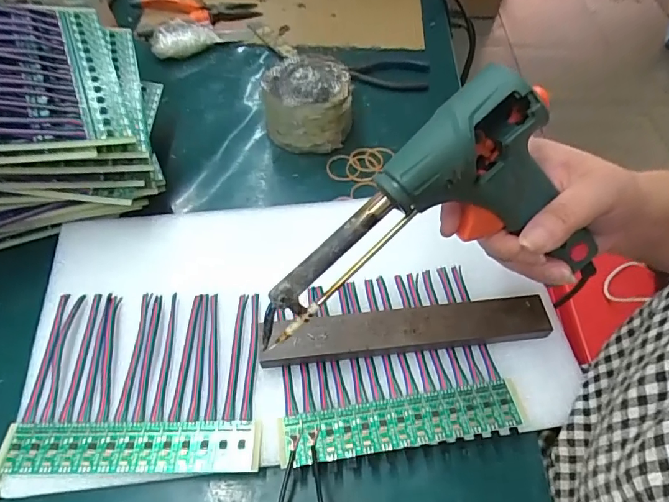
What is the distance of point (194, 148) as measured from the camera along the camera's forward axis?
476 mm

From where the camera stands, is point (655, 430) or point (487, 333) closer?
point (655, 430)

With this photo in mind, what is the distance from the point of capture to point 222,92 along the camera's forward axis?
515 mm

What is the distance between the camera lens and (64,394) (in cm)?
32.7

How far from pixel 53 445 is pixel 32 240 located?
185 millimetres

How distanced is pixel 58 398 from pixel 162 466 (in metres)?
0.09

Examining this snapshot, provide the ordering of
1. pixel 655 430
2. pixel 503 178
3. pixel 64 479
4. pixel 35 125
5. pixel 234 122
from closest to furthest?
1. pixel 655 430
2. pixel 503 178
3. pixel 64 479
4. pixel 35 125
5. pixel 234 122

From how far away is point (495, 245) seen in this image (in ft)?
0.94

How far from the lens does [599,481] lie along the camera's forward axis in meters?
0.23

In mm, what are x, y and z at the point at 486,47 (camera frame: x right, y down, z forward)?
(682, -914, 2125)

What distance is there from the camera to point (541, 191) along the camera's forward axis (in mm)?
270

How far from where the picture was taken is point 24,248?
406mm

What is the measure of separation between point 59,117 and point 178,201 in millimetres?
125

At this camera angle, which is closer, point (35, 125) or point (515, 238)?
point (515, 238)

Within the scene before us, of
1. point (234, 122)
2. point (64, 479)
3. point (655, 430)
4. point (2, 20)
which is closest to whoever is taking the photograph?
point (655, 430)

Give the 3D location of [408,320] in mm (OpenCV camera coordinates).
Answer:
(53, 51, 342)

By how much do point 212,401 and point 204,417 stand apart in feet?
0.04

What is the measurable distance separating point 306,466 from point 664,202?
285 millimetres

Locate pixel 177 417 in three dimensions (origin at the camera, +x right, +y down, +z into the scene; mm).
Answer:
(-106, 112, 319)

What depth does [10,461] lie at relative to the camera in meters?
0.30

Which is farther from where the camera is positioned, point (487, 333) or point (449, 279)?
point (449, 279)

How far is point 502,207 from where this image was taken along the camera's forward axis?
0.885 feet

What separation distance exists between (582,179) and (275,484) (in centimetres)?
26.6
